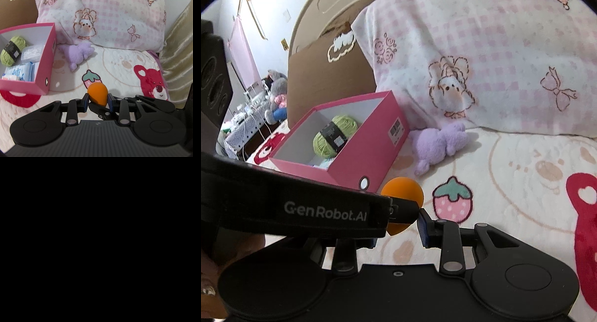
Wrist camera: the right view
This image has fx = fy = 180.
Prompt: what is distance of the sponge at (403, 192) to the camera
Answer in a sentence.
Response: It's roughly 14 cm from the lens.

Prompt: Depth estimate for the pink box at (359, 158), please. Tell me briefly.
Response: Around 28 cm.

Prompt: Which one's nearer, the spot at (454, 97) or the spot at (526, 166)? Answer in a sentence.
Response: The spot at (526, 166) is nearer.

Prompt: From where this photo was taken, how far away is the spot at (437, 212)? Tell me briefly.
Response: 26 cm.

